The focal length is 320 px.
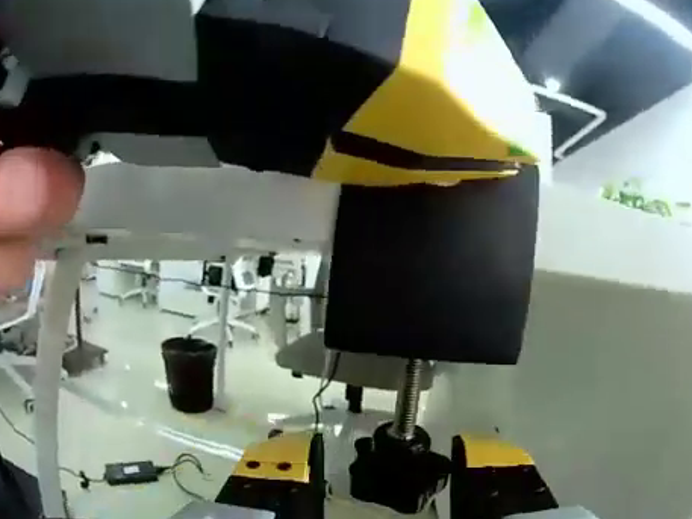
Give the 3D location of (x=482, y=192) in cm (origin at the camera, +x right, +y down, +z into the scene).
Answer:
(3.2, -1.6, 6.9)

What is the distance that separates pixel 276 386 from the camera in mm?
1657

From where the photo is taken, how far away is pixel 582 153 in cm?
318.3

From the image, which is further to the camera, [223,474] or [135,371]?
[135,371]

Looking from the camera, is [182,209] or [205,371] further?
[205,371]

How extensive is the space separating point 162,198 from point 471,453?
119 millimetres

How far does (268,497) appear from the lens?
62 mm

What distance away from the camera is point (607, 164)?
2.586m

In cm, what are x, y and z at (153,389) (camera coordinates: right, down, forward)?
(-101.3, 63.0, 132.2)

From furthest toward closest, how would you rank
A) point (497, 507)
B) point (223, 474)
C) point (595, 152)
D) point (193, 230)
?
1. point (595, 152)
2. point (223, 474)
3. point (193, 230)
4. point (497, 507)

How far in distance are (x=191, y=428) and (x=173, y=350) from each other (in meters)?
0.360

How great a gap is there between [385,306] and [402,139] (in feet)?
0.128

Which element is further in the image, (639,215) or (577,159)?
(577,159)

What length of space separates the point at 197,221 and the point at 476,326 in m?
0.077

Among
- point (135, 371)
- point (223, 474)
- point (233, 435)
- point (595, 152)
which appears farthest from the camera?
point (595, 152)

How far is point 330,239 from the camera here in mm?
76

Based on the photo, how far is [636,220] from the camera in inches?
2.51

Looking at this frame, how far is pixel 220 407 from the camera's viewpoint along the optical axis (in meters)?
1.302

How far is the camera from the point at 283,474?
7.3cm

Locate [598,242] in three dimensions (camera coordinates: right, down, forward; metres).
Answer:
(0.067, -0.006, 0.065)

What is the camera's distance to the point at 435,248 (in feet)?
0.233

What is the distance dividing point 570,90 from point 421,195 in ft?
12.378

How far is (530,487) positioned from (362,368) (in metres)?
0.976
